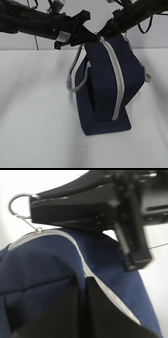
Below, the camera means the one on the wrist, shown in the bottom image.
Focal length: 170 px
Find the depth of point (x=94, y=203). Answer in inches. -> Somewhere near 5.4 inches.
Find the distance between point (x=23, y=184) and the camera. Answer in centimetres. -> Roughly 38.1 centimetres.
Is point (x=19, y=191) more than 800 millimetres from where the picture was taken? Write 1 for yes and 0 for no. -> 0
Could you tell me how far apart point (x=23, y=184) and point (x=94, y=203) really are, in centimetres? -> That's roughly 30.5 centimetres.
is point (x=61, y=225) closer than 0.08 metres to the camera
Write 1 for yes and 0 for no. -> 0
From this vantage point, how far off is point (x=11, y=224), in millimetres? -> The depth is 352 millimetres.
